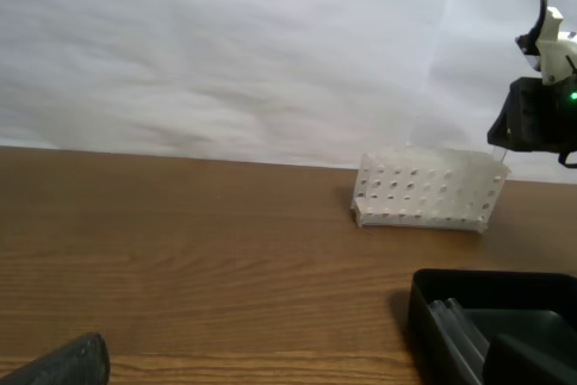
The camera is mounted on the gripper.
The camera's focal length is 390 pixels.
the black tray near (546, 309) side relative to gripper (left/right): right
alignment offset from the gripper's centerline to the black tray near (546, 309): right by 0.247 m, then down by 0.181 m
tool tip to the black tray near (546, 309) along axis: 0.239 m
